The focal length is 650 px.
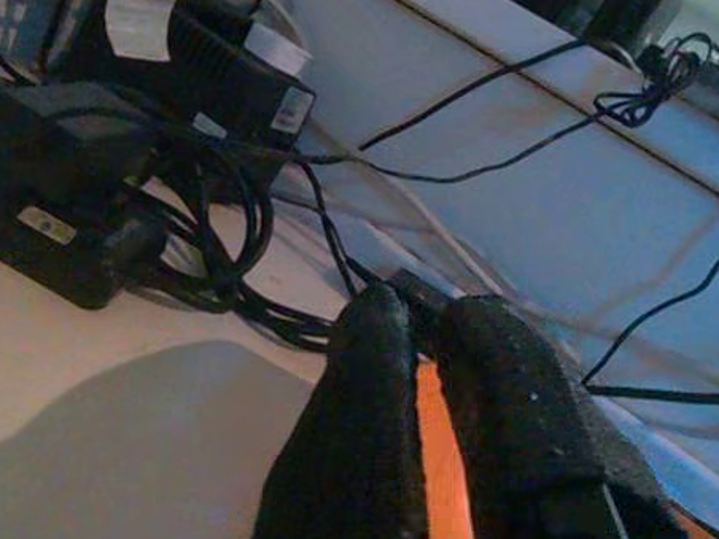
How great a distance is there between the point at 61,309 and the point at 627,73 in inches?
15.12

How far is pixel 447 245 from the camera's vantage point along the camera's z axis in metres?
0.51

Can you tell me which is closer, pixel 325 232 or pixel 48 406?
pixel 48 406

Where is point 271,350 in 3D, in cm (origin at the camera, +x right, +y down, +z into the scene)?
(-5.0, 4.6, 35.9)

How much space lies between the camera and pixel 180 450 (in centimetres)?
25.2

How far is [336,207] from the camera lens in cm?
54.8

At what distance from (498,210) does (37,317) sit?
0.34 meters

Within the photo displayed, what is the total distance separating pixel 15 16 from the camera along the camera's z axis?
51.3 cm

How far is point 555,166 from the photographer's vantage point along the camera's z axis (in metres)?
0.48

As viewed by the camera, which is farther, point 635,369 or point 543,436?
point 635,369

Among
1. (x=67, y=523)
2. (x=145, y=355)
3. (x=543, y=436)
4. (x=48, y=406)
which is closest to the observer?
(x=543, y=436)

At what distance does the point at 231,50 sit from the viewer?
0.47m

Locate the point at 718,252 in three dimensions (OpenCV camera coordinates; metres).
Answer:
(0.249, -0.012, 0.435)

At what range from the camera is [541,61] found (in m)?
0.47

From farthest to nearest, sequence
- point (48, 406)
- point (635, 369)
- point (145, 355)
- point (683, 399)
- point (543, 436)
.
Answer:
point (635, 369) → point (683, 399) → point (145, 355) → point (48, 406) → point (543, 436)

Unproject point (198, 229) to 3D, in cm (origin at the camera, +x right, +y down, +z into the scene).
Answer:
(-9.9, -2.4, 39.6)

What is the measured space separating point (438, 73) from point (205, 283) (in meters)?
0.27

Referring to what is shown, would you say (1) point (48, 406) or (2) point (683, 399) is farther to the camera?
(2) point (683, 399)

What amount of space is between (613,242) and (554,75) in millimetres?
129

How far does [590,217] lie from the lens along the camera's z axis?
467 millimetres

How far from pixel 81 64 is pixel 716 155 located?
0.45 meters

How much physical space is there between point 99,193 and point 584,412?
0.29 m

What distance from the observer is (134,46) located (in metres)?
0.44
